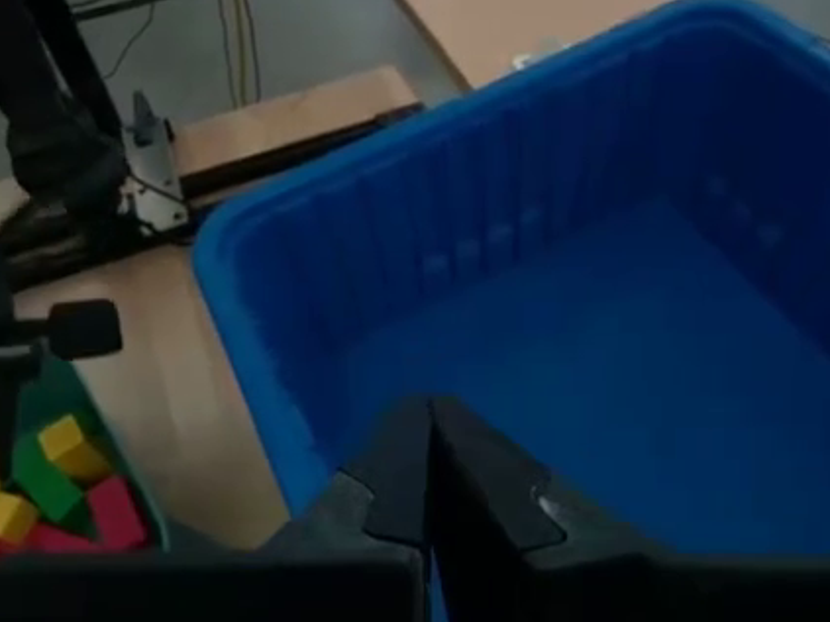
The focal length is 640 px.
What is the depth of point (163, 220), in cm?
69.2
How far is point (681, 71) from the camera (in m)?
0.480
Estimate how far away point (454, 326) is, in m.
0.568
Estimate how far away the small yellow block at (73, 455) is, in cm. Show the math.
Physical size ≈ 5.3 cm
Edges: (51, 425), (91, 479)
Apparent size = √((91 - 51)² + (479 - 425)²) = 67 px
Distance from the camera = focal length × physical size / apparent size = 640 × 5.3 / 67 = 50.6 cm
